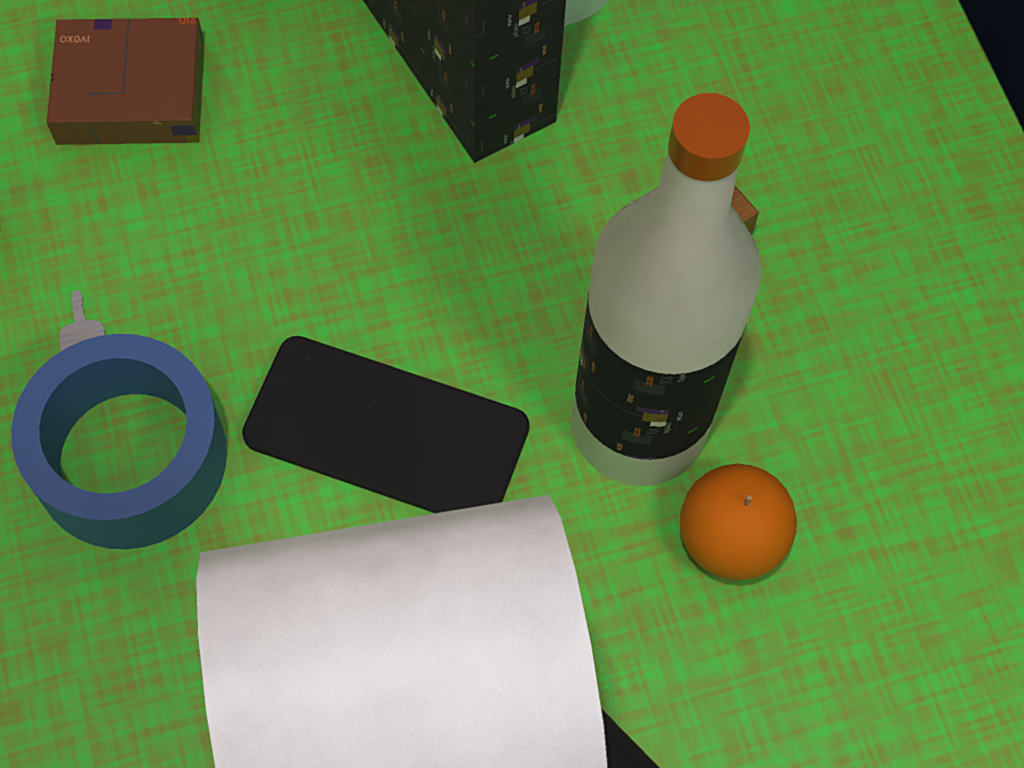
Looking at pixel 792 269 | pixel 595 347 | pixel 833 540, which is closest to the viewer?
pixel 595 347

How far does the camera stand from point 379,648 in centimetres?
48.8

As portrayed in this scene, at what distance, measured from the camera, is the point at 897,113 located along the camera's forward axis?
0.995 m

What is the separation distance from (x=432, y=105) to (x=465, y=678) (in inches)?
22.31

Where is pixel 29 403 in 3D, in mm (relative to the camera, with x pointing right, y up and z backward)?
(-252, -10, -855)

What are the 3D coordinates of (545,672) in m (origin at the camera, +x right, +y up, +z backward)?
(0.010, -0.086, -0.488)

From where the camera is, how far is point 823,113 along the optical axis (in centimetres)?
99.4

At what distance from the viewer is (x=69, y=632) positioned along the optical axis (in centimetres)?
85.5

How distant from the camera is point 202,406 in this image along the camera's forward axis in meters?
0.856

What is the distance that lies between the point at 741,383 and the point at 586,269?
112 millimetres

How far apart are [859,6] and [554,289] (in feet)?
0.916

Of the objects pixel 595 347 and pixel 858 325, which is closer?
pixel 595 347

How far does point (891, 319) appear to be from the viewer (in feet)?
3.080

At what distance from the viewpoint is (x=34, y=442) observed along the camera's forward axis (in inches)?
33.30

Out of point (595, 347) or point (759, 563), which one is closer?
point (595, 347)

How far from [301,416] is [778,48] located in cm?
37.8

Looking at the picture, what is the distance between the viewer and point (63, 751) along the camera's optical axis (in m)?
0.830
